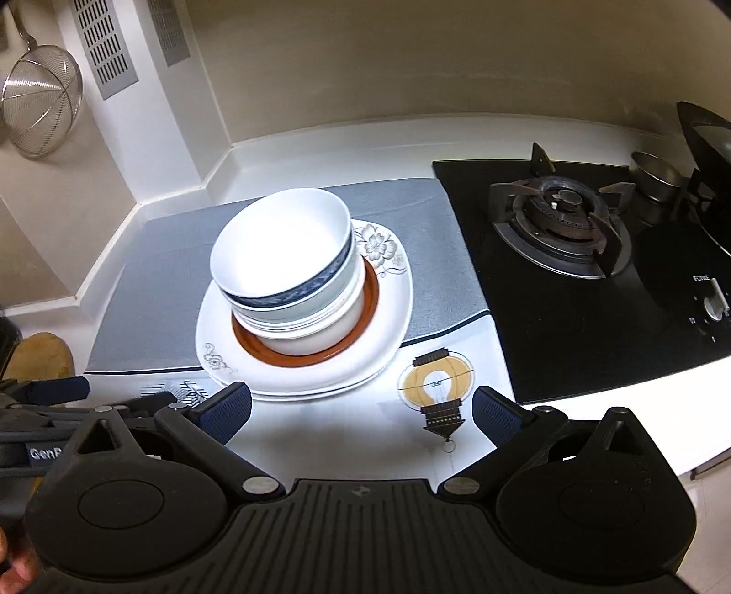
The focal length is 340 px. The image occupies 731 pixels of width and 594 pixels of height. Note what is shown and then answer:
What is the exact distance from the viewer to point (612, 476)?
0.050m

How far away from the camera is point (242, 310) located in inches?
10.08

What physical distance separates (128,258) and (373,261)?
0.410 m

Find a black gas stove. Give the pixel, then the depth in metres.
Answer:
[571, 256], 0.351 metres

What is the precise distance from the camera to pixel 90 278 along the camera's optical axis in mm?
396

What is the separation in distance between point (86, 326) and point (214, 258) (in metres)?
0.343

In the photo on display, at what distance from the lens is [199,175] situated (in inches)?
19.20

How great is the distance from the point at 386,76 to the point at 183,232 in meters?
0.429

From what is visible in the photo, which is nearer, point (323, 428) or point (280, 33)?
point (323, 428)

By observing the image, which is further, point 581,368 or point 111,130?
point 111,130

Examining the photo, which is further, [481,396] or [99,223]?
[99,223]

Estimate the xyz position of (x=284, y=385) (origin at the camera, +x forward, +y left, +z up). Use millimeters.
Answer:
(290, 66, -67)

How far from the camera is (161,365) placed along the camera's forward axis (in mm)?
341

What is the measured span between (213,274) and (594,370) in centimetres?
34.5

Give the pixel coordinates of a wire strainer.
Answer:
[41, 105]

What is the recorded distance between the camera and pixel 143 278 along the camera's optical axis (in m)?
0.435

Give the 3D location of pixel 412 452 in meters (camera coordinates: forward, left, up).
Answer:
(0.251, -0.041, -0.112)

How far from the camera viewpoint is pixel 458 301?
0.321 metres

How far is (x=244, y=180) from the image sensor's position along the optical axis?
0.588m
